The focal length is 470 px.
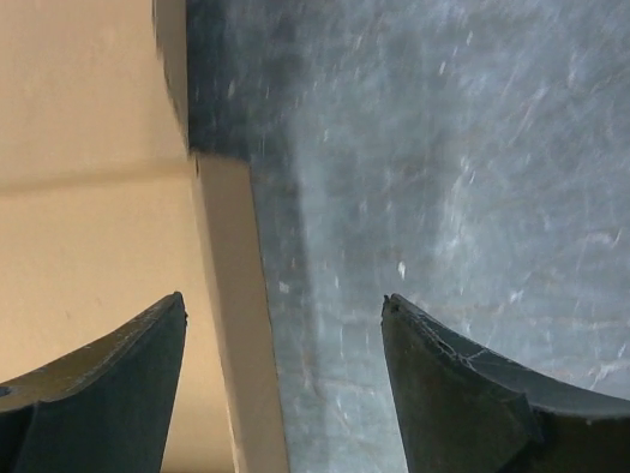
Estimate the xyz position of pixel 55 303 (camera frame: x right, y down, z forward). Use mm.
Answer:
(-151, 39, 262)

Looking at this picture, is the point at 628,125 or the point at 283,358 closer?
the point at 628,125

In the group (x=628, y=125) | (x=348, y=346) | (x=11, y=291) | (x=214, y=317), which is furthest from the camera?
(x=11, y=291)

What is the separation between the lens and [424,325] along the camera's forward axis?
0.377 feet

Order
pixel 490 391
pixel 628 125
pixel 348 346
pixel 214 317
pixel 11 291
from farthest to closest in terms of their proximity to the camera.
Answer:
pixel 11 291 > pixel 348 346 > pixel 628 125 > pixel 214 317 > pixel 490 391

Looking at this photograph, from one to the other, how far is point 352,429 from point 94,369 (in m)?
0.194

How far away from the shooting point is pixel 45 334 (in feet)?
0.879

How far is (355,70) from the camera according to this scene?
21.4cm

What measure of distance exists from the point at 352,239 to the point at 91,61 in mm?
136

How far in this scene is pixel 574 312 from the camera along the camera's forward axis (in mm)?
221

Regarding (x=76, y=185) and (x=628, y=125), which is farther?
(x=76, y=185)

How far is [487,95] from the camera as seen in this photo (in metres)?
0.208

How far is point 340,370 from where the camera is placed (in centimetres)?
24.4

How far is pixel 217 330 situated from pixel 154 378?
0.070 metres

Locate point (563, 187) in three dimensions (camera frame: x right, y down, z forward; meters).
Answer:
(0.109, -0.021, 0.211)

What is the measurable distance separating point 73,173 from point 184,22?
0.079m

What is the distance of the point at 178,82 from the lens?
18.0 centimetres

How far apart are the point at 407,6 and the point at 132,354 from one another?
183 millimetres

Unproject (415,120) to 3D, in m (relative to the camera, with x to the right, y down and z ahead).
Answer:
(0.045, -0.052, 0.215)

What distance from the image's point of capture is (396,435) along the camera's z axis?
247mm

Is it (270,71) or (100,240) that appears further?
(100,240)

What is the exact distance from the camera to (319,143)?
8.77 inches

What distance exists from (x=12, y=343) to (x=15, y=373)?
0.067ft
